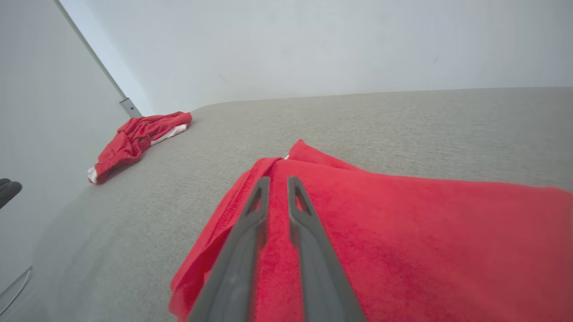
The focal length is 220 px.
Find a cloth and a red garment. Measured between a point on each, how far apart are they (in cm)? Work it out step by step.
Cloth: pixel (144, 131), depth ≈ 45.3 cm
Red garment: pixel (454, 247), depth ≈ 11.5 cm
Gap across the image ≈ 41.2 cm
Depth gap = 45.3 − 11.5 = 33.8 cm
Distance = √(gap across the image² + depth gap²) = √(41.2² + 33.8²) = 53.3 cm
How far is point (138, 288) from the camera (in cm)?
20.7
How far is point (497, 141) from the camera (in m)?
0.189
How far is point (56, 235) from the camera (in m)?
0.350
